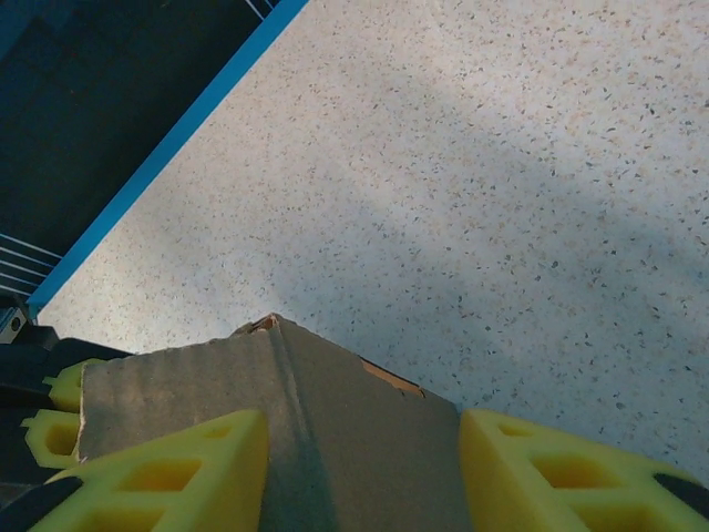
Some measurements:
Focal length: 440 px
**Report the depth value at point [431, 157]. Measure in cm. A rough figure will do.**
About 32 cm.

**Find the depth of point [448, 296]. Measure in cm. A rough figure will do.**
About 27 cm.

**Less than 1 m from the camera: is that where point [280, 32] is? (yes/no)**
Yes.

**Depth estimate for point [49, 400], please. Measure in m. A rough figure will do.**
About 0.16 m.

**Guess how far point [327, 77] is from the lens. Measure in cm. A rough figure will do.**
About 43 cm.

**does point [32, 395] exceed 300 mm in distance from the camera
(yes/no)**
No.

